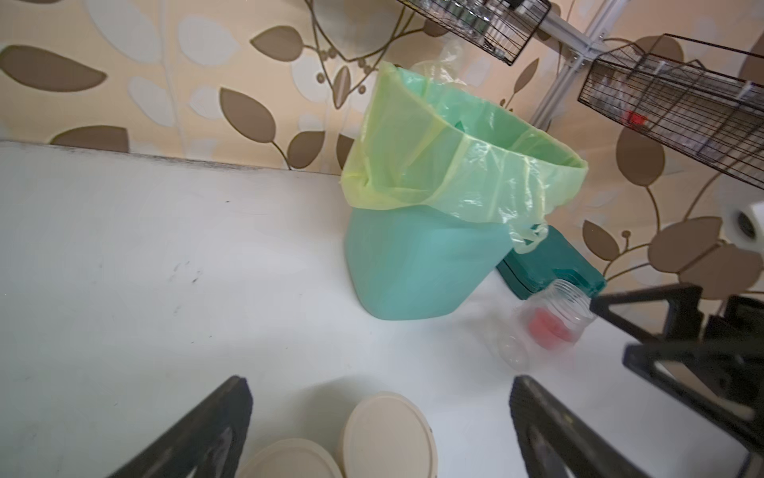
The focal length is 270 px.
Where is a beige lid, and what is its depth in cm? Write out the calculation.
Location: (386, 440)
Edges: (341, 434), (432, 434)
Size in the image = 432 - 341 = 91 px
Actual size ≈ 7.7 cm
Depth = focal length · actual size / size in the image = 270 · 7.7 / 91 = 22.8 cm
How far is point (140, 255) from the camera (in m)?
0.33
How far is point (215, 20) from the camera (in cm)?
41.2
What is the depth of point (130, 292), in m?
0.29
